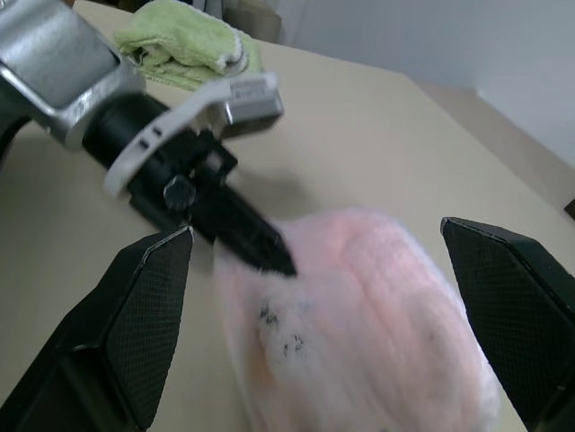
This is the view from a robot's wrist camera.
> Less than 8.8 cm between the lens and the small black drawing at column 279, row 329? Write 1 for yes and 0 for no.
0
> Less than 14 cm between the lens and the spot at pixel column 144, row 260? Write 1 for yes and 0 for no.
1
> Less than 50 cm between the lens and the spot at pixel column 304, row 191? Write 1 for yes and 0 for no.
1
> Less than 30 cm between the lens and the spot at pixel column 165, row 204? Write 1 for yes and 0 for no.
1
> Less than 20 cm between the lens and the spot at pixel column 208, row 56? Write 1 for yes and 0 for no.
0
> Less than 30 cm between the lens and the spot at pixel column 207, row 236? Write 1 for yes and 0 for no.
1
